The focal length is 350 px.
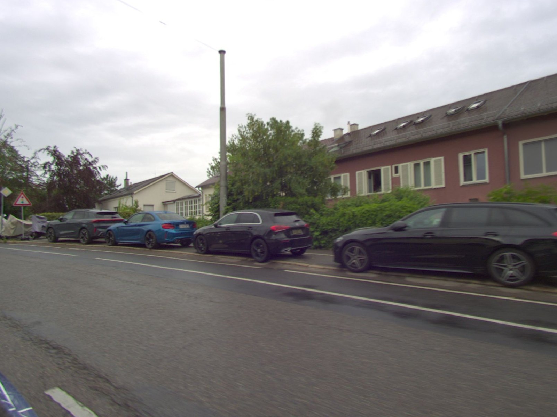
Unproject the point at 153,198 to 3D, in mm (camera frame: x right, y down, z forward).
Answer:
(-14468, -1101, 39735)

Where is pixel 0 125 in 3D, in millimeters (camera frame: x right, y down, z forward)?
(-24694, -7186, 30406)

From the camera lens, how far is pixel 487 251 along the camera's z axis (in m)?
6.12

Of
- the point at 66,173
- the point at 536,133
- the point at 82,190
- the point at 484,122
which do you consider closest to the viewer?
the point at 536,133

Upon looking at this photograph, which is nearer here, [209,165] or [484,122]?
[484,122]

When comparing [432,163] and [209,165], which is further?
[209,165]

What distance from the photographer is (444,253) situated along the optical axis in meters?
6.53

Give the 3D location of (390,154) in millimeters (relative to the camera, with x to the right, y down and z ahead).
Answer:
(6078, -2879, 18956)

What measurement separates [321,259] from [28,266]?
8.41 m

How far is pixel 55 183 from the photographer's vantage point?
132 feet

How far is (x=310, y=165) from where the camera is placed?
48.9 feet

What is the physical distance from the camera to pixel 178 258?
37.2ft

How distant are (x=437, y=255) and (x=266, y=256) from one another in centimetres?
433

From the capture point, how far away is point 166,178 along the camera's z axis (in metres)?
40.8

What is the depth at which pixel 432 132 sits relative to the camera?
56.2 feet

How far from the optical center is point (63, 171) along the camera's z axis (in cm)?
4396

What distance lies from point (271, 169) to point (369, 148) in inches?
311

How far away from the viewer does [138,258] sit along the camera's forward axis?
11.6m

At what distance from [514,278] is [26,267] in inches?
458

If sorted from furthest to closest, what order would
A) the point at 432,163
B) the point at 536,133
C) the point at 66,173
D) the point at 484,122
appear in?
the point at 66,173, the point at 432,163, the point at 484,122, the point at 536,133

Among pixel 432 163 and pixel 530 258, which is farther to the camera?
pixel 432 163

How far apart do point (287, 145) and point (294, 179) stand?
176 cm

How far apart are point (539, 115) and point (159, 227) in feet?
50.2
